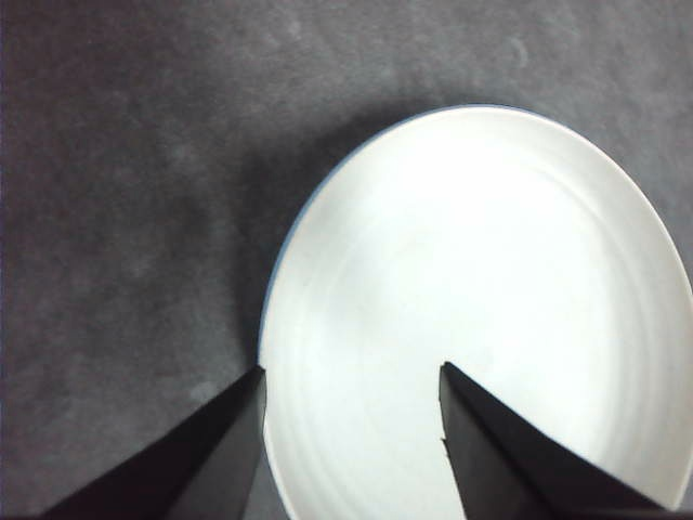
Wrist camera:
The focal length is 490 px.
Measured left/right from the fingertips, the white plate located at column 480, row 241 sits 5.7 centimetres to the right.
The forward distance from the fingertips along the tool axis to the white plate located at column 480, row 241 is 11.0 centimetres.
